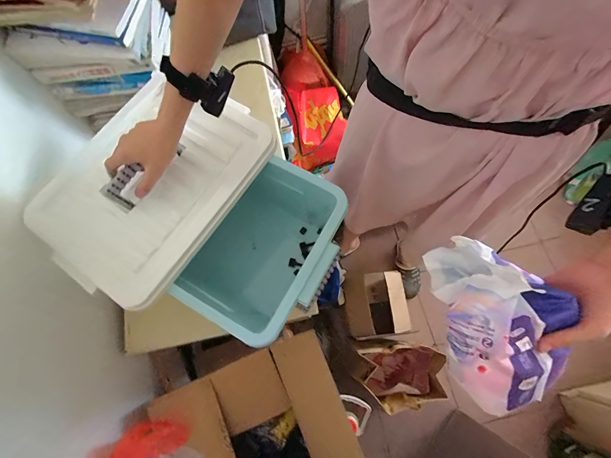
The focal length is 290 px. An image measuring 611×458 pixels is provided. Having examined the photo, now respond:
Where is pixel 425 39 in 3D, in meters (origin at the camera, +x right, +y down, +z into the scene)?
(0.122, -0.194, 0.296)

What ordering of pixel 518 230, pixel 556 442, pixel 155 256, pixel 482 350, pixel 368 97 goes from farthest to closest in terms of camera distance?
pixel 556 442 > pixel 518 230 > pixel 155 256 > pixel 368 97 > pixel 482 350

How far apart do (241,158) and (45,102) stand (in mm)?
589

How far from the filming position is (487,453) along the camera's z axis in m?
1.080

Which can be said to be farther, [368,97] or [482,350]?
[368,97]

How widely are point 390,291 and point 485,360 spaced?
72.2 centimetres

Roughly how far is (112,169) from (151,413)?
0.502 meters

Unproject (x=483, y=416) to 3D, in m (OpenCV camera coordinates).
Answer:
(0.717, 0.757, 1.167)

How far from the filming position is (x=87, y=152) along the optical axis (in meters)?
0.551

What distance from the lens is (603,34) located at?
185mm

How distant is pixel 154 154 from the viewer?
0.427 m

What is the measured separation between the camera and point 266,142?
1.742ft

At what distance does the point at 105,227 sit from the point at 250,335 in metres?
0.317

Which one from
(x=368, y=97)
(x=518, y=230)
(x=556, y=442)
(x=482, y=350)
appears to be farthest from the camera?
(x=556, y=442)

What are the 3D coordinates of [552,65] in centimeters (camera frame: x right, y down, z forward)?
(22.0, -14.5, 25.8)

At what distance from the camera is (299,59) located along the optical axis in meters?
1.380

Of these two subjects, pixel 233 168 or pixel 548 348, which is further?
pixel 233 168

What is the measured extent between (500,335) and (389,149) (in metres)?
0.291

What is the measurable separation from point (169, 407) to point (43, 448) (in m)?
0.345

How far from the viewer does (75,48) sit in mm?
600

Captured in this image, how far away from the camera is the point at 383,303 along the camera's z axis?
104.2cm

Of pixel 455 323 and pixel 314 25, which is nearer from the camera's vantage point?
pixel 455 323

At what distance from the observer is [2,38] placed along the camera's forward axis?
576 millimetres
